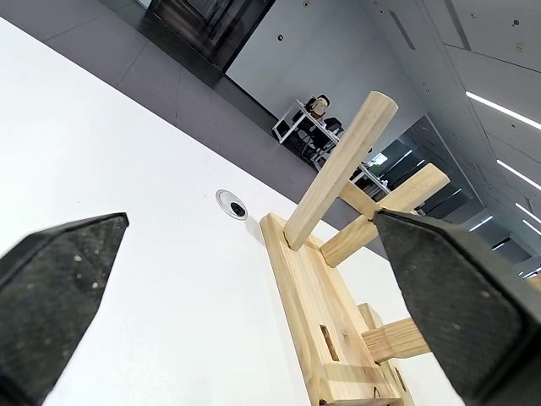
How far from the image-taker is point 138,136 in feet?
1.069

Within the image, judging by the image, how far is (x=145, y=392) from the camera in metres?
0.149

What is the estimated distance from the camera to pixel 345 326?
0.299 m

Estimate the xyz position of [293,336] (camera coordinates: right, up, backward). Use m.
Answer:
(0.027, -0.124, -0.255)

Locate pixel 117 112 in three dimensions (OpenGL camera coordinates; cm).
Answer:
(-19.2, 12.7, -33.0)

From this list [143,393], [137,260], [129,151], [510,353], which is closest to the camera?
[510,353]

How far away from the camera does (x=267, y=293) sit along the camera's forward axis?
0.277m

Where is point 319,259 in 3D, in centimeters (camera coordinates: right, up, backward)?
(7.8, -7.0, -38.1)

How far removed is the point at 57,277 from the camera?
62mm

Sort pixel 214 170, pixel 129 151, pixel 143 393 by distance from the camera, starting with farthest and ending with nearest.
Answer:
pixel 214 170, pixel 129 151, pixel 143 393

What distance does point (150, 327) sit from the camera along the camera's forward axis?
17.5 centimetres

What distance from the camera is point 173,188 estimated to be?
0.302 m

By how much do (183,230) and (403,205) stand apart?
27.3 centimetres

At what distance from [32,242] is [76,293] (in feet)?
0.060

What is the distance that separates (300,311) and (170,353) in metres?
0.136

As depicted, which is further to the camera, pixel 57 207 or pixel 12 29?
pixel 12 29

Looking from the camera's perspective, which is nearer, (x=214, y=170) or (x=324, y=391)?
(x=324, y=391)

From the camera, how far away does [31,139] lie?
0.710ft

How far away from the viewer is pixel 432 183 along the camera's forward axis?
0.322 metres

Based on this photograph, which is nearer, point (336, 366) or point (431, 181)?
point (336, 366)

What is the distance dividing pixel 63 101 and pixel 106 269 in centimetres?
29.3

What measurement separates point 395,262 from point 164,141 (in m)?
0.352

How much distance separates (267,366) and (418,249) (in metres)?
0.189
